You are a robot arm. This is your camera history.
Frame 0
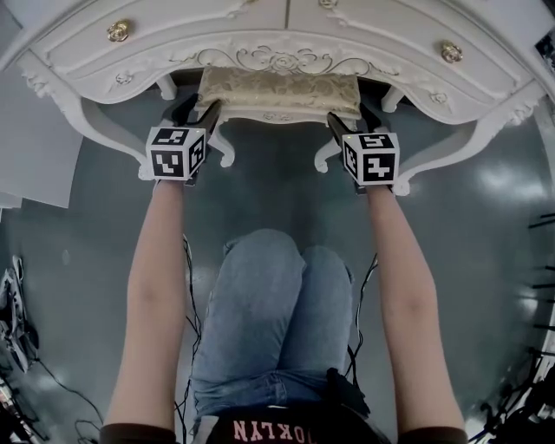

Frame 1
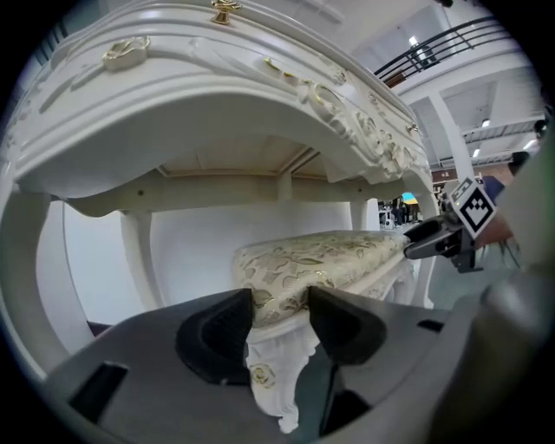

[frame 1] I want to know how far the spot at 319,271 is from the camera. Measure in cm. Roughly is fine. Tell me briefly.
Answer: Maybe 11 cm.
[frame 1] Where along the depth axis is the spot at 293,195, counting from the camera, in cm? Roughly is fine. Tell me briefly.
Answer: Estimated at 50 cm.
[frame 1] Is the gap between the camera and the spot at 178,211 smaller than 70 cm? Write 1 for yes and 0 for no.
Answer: 1
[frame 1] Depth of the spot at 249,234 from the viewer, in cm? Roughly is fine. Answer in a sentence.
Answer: Its depth is about 48 cm.
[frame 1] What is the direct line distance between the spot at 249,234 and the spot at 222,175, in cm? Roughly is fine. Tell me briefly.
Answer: Roughly 23 cm.
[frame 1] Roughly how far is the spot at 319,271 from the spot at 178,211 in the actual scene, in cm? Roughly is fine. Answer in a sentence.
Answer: It's about 48 cm.
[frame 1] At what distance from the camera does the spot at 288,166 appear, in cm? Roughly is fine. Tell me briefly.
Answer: About 34 cm from the camera.
